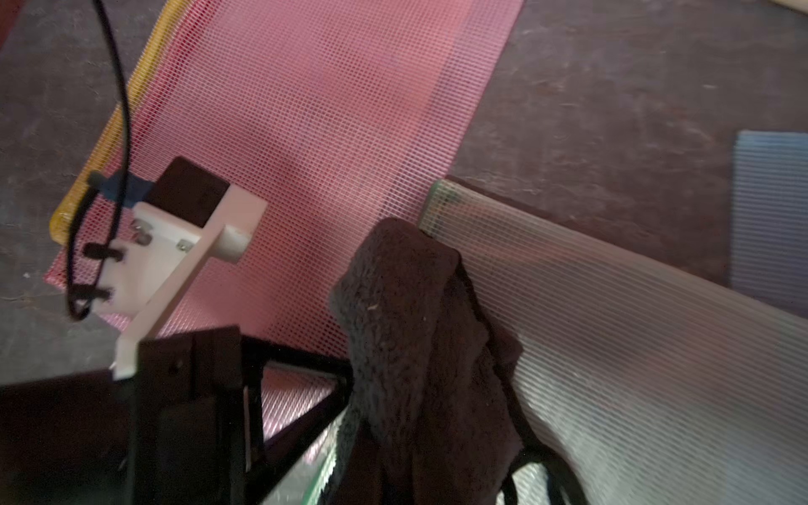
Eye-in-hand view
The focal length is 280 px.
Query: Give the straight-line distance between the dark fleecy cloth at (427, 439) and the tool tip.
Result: about 0.023 m
